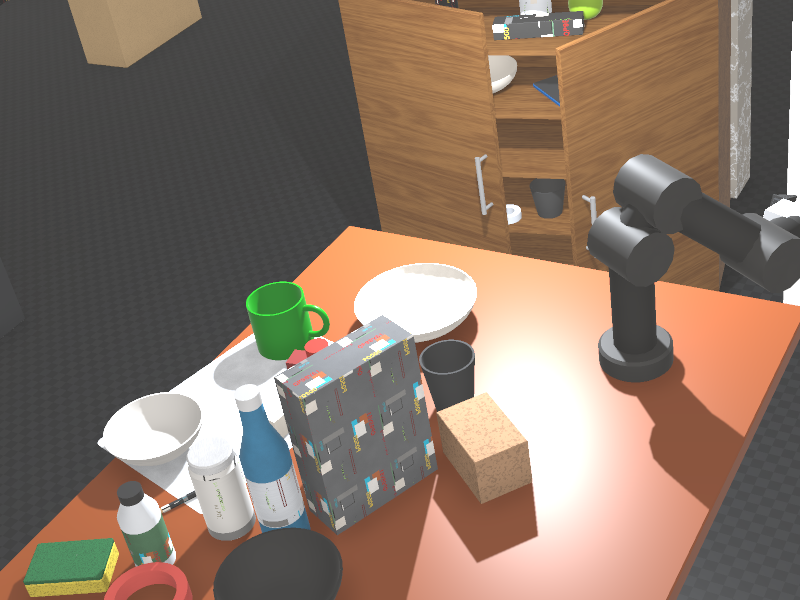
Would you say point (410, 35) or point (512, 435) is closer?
point (512, 435)

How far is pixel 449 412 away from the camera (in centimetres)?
156.6

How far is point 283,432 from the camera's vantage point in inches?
66.29

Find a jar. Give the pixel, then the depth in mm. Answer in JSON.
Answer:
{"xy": [220, 488], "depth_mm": 1480}

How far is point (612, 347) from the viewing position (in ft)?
5.519

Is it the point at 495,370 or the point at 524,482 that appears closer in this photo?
the point at 524,482

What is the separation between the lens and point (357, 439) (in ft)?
4.825

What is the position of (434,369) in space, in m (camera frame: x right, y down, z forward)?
(0.048, 0.096, 1.675)

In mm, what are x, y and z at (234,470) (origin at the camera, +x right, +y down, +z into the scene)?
(-203, 209, 1485)

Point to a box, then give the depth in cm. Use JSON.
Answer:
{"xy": [358, 422], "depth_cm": 146.0}

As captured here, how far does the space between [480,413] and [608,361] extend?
8.82 inches

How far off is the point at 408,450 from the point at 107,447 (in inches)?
16.90

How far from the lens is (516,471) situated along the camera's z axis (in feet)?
4.981

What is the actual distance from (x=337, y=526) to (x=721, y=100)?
1613 millimetres

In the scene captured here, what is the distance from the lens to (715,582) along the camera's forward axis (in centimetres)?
222.4

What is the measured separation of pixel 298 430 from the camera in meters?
1.450

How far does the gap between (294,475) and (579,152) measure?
1.205m

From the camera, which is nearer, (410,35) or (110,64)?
(410,35)

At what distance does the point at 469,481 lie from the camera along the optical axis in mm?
1536
